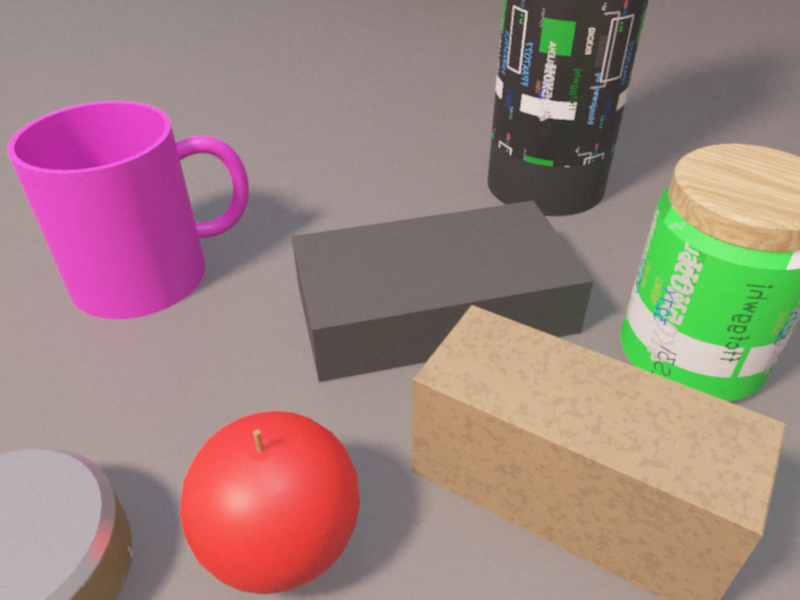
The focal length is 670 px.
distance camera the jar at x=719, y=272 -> approx. 290 millimetres
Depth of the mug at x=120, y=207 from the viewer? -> approx. 349 millimetres
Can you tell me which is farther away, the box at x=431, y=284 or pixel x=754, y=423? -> the box at x=431, y=284
